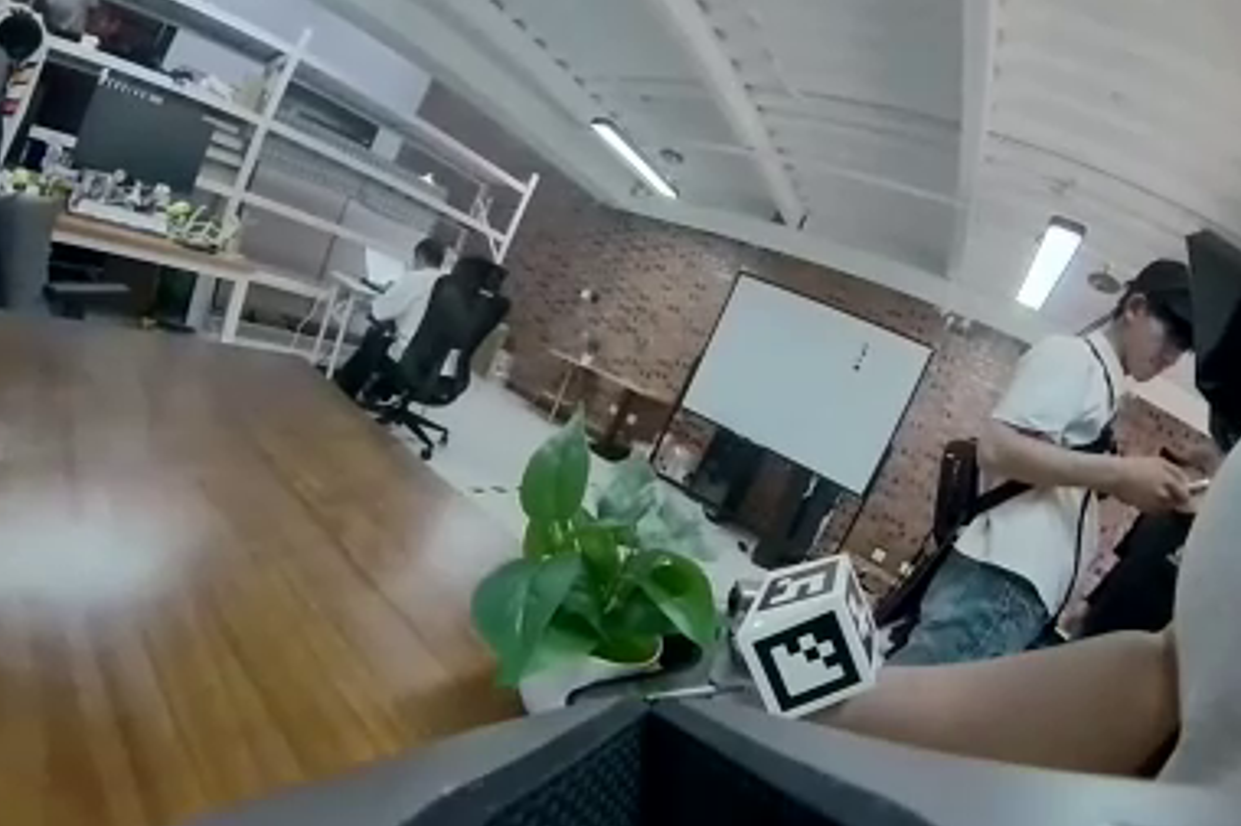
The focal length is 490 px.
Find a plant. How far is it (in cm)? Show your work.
Location: (609, 579)
Endpoints: (555, 438), (605, 658)
Size in pixels = sqrt((605 - 555)**2 + (658 - 438)**2) = 226 px
True size ~ 14.8 cm
Depth = focal length * true size / size in pixels = 490 * 14.8 / 226 = 32.1 cm
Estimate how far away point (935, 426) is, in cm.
359.5
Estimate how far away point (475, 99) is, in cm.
332.3
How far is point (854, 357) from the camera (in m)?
2.59
